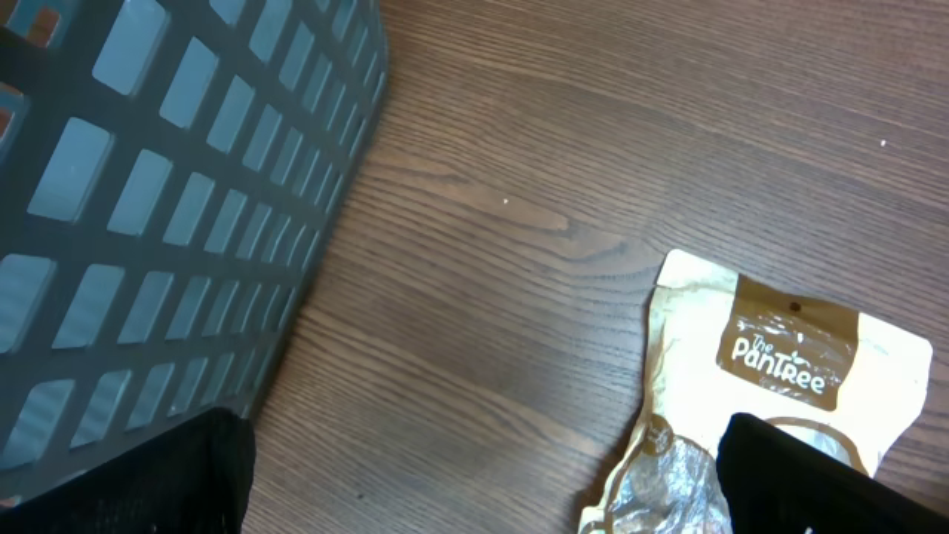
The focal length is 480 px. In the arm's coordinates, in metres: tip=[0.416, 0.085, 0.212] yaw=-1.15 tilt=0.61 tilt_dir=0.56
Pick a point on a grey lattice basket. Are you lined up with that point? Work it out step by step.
Grey lattice basket: pixel (189, 106)
Going straight down, the gripper lands at: (505, 369)
Offset right in the picture ≈ -0.095 m
Offset up in the picture ≈ 0.091 m
Picture right, in the arm's axes = (cos(yaw), sin(yaw)) = (cos(-1.15), sin(-1.15)) = (0.408, -0.913)
Picture up, in the arm's axes = (-sin(yaw), cos(yaw)) = (0.913, 0.408)
Move = offset right × picture right + offset up × picture up = -0.095 × (0.408, -0.913) + 0.091 × (0.913, 0.408) = (0.044, 0.124) m
Goal = tip + move = (0.416, 0.085) + (0.044, 0.124) = (0.460, 0.209) m
Length of the move = √(0.044² + 0.124²) = 0.132 m
Lined up (within 0.02 m)? 0.132 ≥ 0.02, so no
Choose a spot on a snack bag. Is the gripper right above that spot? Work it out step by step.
Snack bag: pixel (765, 353)
Going straight down, the gripper lands at: (505, 369)
Offset right in the picture ≈ 0.149 m
Offset up in the picture ≈ 0.013 m
Picture right, in the arm's axes = (cos(yaw), sin(yaw)) = (cos(-1.15), sin(-1.15)) = (0.408, -0.913)
Picture up, in the arm's axes = (-sin(yaw), cos(yaw)) = (0.913, 0.408)
Move = offset right × picture right + offset up × picture up = 0.149 × (0.408, -0.913) + 0.013 × (0.913, 0.408) = (0.073, -0.131) m
Goal = tip + move = (0.416, 0.085) + (0.073, -0.131) = (0.489, -0.046) m
Length of the move = √(0.073² + (-0.131)²) = 0.150 m
Lined up (within 0.02 m)? 0.150 ≥ 0.02, so no
